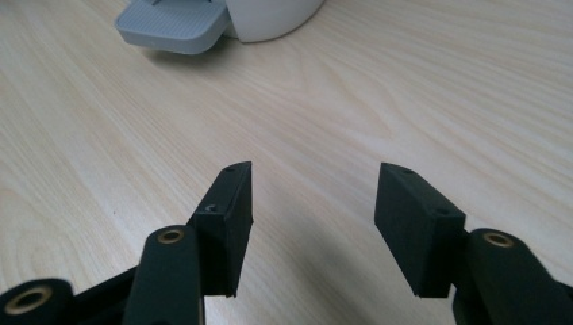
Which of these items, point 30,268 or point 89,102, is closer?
point 30,268

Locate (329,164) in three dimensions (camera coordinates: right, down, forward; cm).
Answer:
(2.2, 0.1, 15.3)

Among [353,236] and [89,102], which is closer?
[353,236]

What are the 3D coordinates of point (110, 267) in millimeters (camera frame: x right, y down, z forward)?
(-83, 50, 138)

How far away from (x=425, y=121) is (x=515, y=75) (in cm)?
6.4

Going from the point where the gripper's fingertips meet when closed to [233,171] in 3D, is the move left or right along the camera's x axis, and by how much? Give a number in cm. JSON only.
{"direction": "left", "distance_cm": 2.5}

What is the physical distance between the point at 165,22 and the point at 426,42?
16.5cm

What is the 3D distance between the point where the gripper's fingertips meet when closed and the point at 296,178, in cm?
3.9

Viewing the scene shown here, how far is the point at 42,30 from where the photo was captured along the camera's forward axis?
240 mm

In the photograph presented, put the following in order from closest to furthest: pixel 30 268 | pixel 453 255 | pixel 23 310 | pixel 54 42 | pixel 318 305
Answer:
pixel 23 310
pixel 453 255
pixel 318 305
pixel 30 268
pixel 54 42

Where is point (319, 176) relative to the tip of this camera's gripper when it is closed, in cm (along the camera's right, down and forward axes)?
(0.8, 0.1, 3.8)

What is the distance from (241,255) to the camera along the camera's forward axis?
82 mm

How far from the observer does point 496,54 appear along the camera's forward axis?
0.178 meters

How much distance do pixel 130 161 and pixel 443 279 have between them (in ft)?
0.530

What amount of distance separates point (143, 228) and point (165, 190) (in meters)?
0.022

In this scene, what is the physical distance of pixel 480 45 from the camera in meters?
0.183

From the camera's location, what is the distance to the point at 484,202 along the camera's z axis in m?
0.135

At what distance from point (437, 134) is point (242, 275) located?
0.398 feet

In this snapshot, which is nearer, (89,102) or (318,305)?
(318,305)

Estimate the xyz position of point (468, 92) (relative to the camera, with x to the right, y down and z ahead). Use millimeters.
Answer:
(104, -39, 166)

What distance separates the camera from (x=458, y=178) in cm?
14.2

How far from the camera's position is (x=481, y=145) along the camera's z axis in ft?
0.490

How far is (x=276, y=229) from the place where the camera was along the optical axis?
139 millimetres

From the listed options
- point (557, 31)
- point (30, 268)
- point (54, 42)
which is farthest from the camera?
point (54, 42)

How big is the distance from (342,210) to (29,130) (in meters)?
0.202

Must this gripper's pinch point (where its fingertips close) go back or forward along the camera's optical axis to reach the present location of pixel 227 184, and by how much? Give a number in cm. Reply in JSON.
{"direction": "back", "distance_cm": 2.8}

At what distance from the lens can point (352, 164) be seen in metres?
0.152
